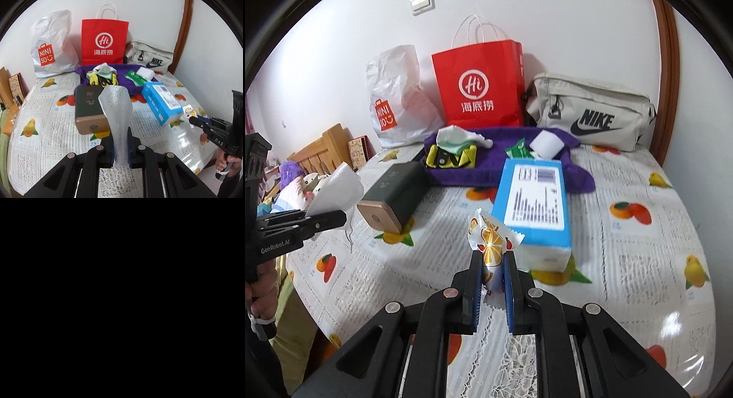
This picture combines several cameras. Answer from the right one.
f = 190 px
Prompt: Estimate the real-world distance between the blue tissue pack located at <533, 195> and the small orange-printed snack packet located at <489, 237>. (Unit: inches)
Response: approximately 4.8 inches

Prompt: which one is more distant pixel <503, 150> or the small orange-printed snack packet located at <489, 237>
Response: pixel <503, 150>

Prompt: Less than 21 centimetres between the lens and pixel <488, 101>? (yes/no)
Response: no

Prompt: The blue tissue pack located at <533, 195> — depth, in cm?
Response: approximately 22.0 centimetres

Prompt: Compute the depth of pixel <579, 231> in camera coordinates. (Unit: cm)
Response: approximately 24.4 centimetres

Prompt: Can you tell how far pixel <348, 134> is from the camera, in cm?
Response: approximately 76.2 centimetres

